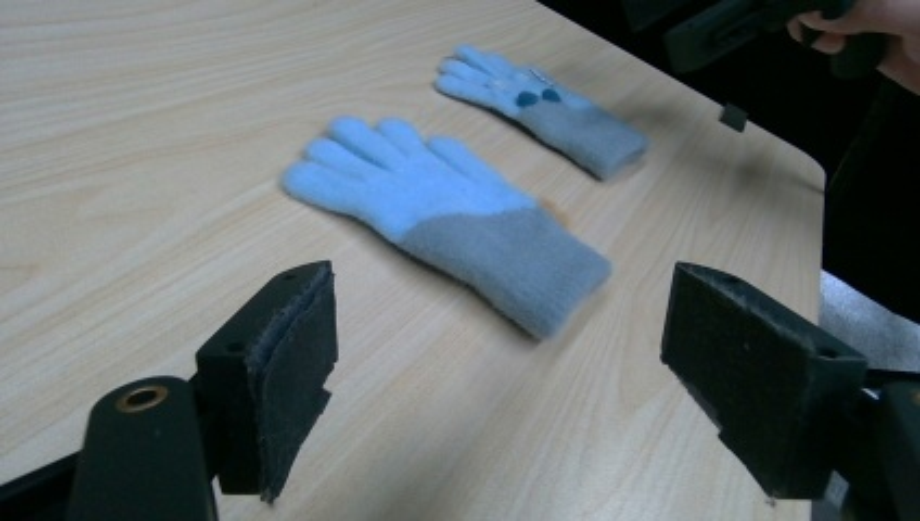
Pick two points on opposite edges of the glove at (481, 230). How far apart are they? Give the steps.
Actual size ≈ 13.1 cm
Edges: (321, 137), (588, 292)
Size in pixels = √((588 - 321)² + (292 - 137)²) = 309 px
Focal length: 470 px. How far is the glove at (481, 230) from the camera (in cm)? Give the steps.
Distance = focal length × actual size / size in pixels = 470 × 13.1 / 309 = 19.9 cm
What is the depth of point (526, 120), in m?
0.271
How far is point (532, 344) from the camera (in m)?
0.173
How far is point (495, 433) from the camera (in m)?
0.146
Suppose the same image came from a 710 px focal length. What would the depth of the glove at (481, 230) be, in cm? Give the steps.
Distance = focal length × actual size / size in pixels = 710 × 13.1 / 309 = 30.1 cm
